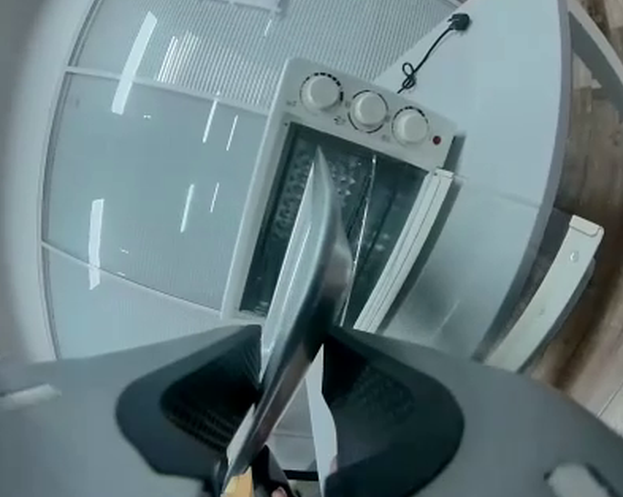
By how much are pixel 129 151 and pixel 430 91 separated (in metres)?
1.235

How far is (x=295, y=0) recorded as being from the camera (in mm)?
773

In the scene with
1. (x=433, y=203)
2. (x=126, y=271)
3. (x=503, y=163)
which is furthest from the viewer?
(x=126, y=271)

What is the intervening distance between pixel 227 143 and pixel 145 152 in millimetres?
412

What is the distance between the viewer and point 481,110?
261 mm

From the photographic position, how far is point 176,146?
0.933 m

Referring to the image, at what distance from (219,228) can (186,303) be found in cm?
48.0

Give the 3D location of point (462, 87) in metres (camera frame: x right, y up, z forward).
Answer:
(0.249, 0.248, 0.298)

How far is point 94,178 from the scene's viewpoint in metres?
0.903

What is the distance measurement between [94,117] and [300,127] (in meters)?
1.267

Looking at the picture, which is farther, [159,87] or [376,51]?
[376,51]

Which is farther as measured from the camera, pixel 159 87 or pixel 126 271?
pixel 126 271

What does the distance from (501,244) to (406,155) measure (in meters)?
0.160

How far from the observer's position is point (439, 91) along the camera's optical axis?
35.1 centimetres

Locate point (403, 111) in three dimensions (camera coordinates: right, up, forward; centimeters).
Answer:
(12.1, 17.1, 26.6)

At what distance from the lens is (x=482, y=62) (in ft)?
0.831

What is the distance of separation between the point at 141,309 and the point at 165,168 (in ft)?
2.689

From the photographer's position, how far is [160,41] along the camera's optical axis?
0.737 meters

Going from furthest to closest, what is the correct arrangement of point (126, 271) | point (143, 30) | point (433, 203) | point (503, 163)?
point (126, 271) > point (143, 30) > point (433, 203) > point (503, 163)

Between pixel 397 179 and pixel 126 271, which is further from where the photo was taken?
pixel 126 271

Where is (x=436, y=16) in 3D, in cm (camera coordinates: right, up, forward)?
(75.4, 127.9, 89.8)

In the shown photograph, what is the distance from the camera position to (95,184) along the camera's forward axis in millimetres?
916

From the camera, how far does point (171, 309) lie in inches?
47.89
